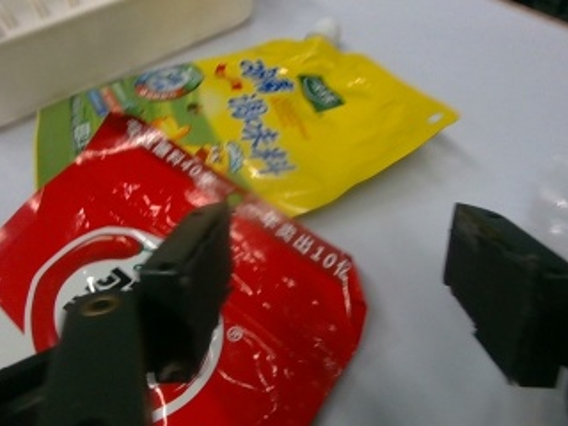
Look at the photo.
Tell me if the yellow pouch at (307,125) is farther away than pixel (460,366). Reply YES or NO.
YES
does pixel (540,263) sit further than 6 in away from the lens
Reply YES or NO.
NO
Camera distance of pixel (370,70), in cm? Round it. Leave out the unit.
24
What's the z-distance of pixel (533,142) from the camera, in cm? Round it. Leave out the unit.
21
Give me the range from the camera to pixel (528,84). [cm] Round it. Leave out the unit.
24
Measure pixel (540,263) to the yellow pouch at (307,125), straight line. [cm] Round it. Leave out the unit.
15
